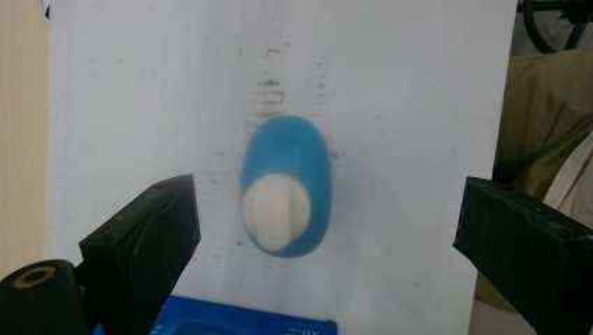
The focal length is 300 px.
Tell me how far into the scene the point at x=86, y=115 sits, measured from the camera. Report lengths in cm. Close to 35.1 centimeters.
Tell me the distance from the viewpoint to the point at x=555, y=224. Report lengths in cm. About 6.6 centimeters from the camera.
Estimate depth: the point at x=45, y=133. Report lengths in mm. About 361 millimeters from the camera.
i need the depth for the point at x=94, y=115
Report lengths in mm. It's roughly 350 millimeters from the lens.
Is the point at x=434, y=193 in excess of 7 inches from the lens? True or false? true
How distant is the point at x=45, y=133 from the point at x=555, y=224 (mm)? Approximately 467 millimeters.
